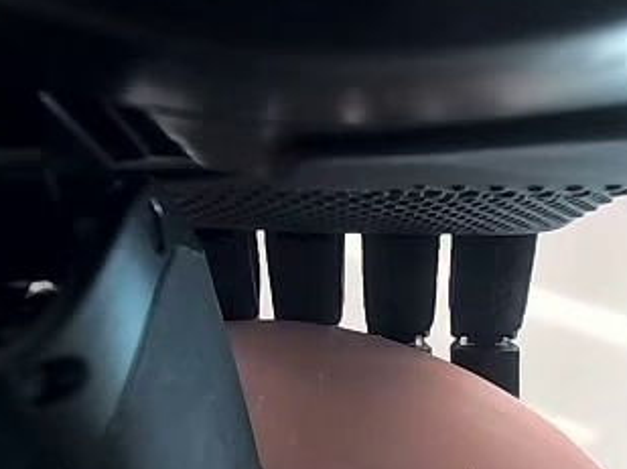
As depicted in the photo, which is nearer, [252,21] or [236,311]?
[252,21]

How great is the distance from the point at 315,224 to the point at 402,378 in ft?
0.129

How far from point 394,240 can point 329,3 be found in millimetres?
90

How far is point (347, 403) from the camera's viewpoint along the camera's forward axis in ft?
0.365

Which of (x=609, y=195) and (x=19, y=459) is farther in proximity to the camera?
(x=609, y=195)

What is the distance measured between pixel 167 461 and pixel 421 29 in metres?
0.046

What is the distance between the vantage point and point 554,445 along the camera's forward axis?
0.112m

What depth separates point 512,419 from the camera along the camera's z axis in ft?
0.370

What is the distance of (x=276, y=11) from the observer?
0.159ft

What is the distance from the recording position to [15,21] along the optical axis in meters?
0.049

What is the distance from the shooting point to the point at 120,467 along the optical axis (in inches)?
2.16

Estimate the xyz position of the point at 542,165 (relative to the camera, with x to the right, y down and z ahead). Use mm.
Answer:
(23, -7, 62)

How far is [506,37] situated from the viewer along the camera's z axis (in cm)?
4.7

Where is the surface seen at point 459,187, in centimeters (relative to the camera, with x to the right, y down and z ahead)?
(1.7, -0.5, 7.1)

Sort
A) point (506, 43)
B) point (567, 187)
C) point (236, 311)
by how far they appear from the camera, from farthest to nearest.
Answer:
point (236, 311), point (567, 187), point (506, 43)

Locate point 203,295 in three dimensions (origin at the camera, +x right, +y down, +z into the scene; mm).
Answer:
(-12, 7, 69)

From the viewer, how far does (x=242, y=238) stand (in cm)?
14.7

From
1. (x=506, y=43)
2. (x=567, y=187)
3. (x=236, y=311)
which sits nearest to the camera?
(x=506, y=43)

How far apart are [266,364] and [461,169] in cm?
6.9

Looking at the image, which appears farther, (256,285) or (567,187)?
(256,285)

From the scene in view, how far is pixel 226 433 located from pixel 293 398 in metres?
0.042

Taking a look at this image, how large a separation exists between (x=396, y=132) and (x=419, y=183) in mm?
13

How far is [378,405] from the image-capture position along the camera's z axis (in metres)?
0.111
